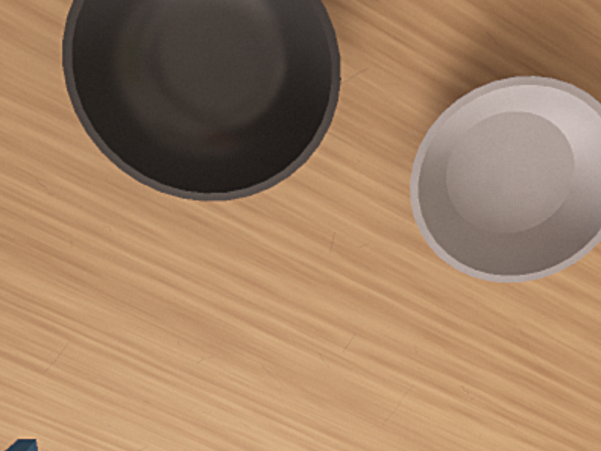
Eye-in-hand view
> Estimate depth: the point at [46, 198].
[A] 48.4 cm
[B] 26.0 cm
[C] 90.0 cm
B
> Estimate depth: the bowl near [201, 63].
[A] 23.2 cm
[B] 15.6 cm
A
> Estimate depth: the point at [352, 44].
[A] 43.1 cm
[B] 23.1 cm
B
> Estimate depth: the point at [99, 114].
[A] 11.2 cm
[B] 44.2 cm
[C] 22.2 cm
C
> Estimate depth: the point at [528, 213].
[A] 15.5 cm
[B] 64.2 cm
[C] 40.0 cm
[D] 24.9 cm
D
